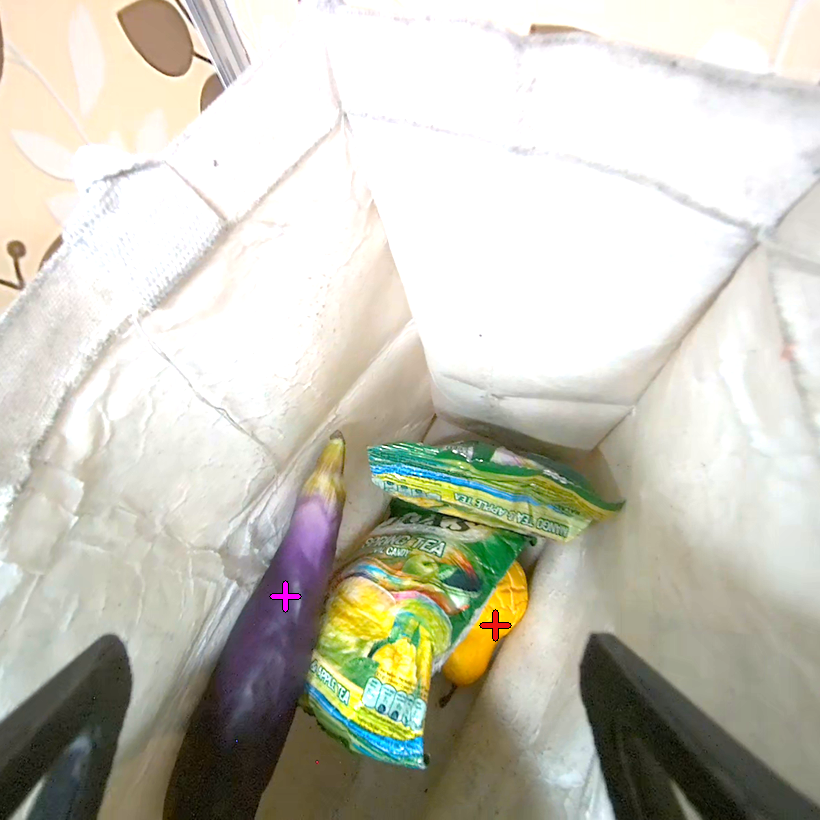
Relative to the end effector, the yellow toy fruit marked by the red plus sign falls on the right.
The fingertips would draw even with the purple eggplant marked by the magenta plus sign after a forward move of 11.8 cm.
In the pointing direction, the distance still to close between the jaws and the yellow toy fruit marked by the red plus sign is 13.2 cm.
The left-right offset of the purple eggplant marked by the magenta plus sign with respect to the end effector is 3.7 cm left.
